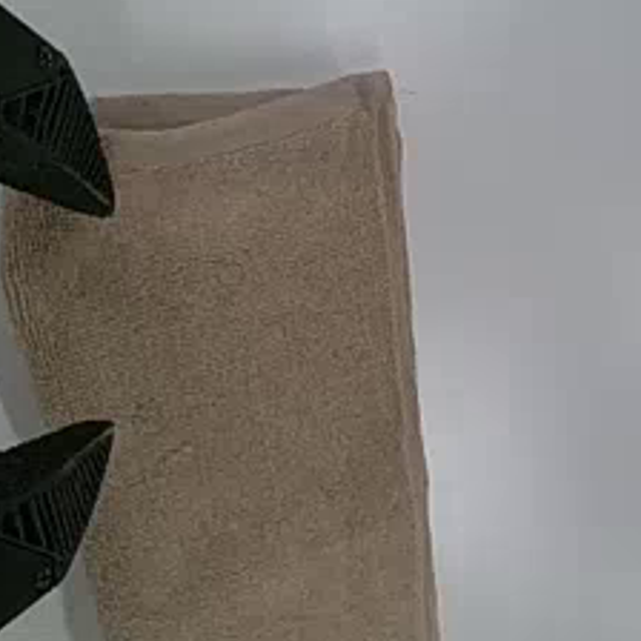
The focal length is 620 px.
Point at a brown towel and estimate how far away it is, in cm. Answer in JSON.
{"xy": [210, 307], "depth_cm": 24.8}
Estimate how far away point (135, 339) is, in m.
0.235
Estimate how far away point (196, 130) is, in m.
0.231
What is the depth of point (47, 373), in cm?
21.9
